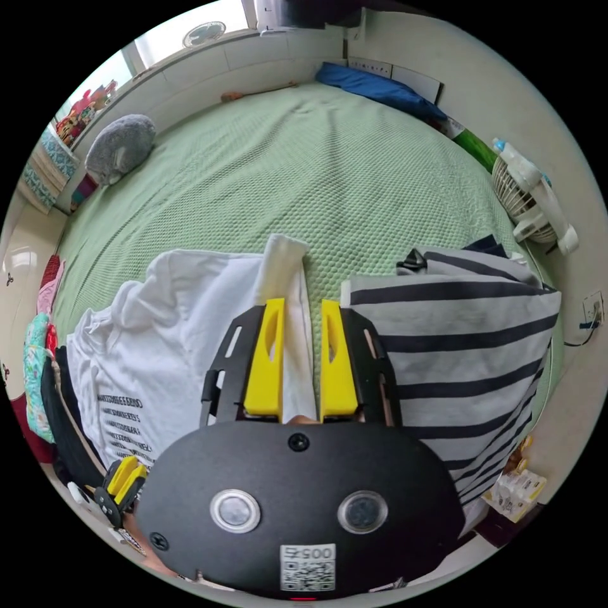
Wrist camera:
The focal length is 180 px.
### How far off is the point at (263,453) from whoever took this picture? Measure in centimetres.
about 4.1 cm

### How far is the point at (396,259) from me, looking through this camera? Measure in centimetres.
about 17.8 cm

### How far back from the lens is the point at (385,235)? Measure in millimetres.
about 187 mm

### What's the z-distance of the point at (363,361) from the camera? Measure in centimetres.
about 7.6 cm

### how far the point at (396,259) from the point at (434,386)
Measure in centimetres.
about 13.8 cm

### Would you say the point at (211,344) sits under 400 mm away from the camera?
yes

